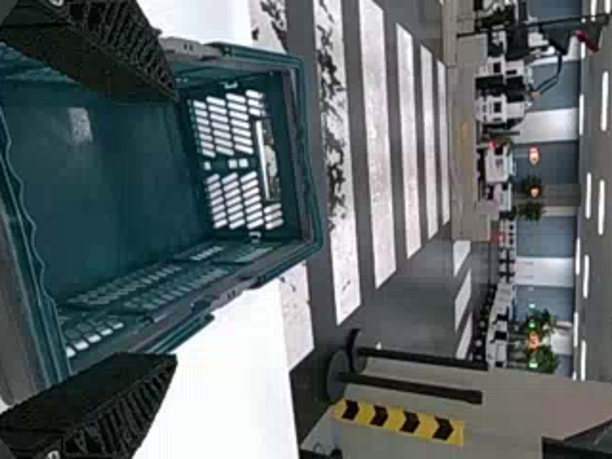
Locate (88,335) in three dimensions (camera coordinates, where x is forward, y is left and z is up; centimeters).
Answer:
(28.6, 14.4, -7.1)

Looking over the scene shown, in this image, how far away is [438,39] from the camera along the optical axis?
535.3 centimetres

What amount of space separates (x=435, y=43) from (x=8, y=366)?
19.197 feet

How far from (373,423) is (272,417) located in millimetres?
2036

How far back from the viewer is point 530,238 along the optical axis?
13.219 m

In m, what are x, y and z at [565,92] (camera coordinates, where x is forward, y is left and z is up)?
(12.108, -7.961, 4.212)

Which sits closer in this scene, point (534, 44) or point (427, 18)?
point (427, 18)

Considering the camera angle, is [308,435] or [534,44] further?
[534,44]

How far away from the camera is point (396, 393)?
2.658 meters

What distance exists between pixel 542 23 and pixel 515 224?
361.51 inches

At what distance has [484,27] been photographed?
699.6 cm

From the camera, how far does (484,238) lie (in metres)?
6.182

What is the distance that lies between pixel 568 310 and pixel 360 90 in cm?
1316.7

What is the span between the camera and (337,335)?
8.755 feet

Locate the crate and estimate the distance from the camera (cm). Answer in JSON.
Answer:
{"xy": [111, 192], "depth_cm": 40.7}

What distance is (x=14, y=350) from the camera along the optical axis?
0.687ft

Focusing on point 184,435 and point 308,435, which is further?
point 308,435

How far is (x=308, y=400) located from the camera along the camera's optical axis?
7.725 feet
